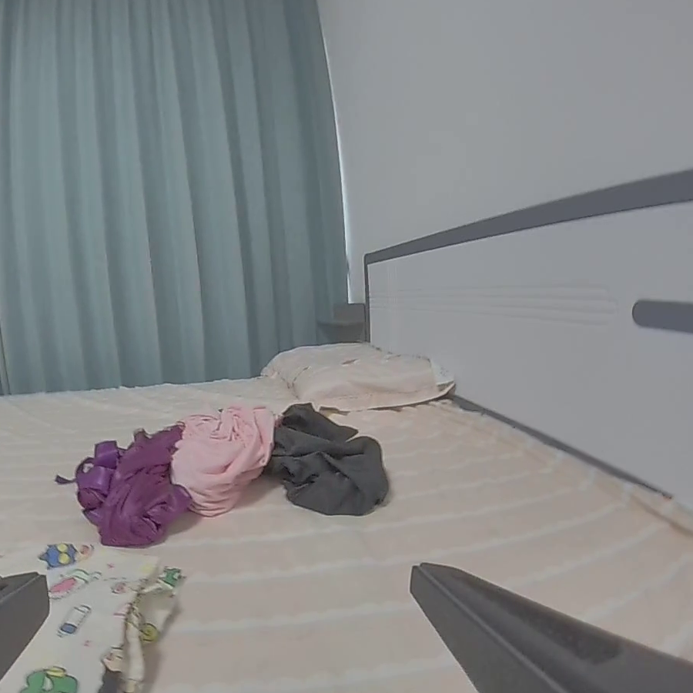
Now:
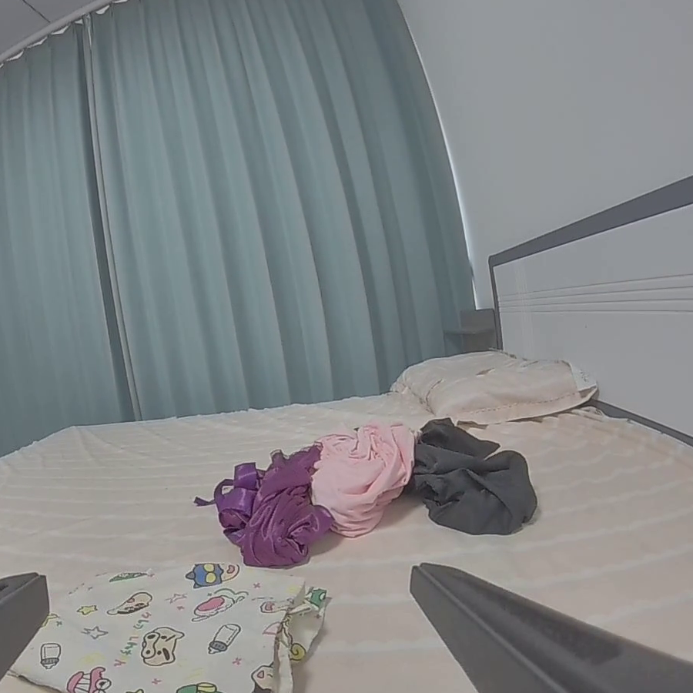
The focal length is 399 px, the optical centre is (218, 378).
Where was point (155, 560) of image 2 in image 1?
[9, 541]
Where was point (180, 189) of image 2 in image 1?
[68, 157]
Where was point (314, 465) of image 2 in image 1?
[175, 445]
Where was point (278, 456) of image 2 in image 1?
[140, 435]
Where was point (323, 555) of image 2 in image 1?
[180, 534]
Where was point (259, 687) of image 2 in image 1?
[109, 670]
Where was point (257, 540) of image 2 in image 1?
[114, 519]
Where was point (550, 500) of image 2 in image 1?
[403, 485]
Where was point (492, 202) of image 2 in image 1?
[373, 205]
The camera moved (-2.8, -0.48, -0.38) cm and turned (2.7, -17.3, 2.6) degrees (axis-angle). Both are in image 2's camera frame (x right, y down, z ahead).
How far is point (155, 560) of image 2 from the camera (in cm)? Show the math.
In image 1: (9, 541)
Lens distortion: too large to triangulate
Depth by eye ≈ 57.0 cm
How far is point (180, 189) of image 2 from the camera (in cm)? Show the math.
In image 1: (68, 157)
Lens distortion: too large to triangulate
Depth by eye ≈ 187.2 cm
